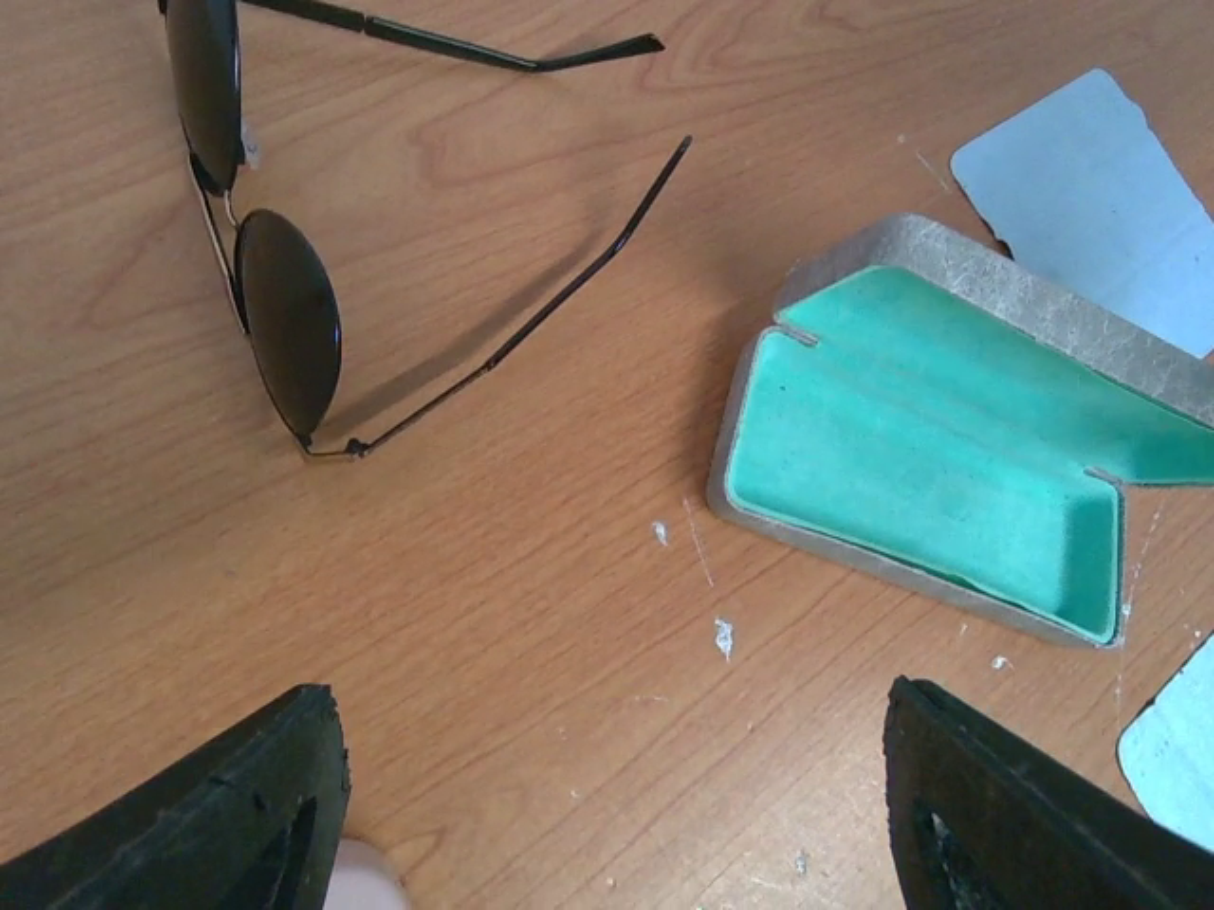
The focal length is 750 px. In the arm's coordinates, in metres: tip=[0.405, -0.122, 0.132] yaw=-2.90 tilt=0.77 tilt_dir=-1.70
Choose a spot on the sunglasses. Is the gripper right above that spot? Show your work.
Sunglasses: pixel (291, 328)
Where the gripper would land: (469, 696)
Offset right in the picture ~ -0.053 m
Offset up in the picture ~ 0.087 m
Picture right, in the arm's axes = (cos(yaw), sin(yaw)) = (cos(-2.90), sin(-2.90)) = (-0.971, -0.239)
Picture up, in the arm's axes = (-sin(yaw), cos(yaw)) = (0.239, -0.971)
Move = offset right * picture right + offset up * picture up = -0.053 * (-0.971, -0.239) + 0.087 * (0.239, -0.971) = (0.072, -0.072) m
Goal = tip + move = (0.405, -0.122) + (0.072, -0.072) = (0.477, -0.194) m
Length of the move = sqrt(0.072**2 + (-0.072)**2) = 0.102 m
Lined up (within 0.02 m)? 0.102 >= 0.02, so no
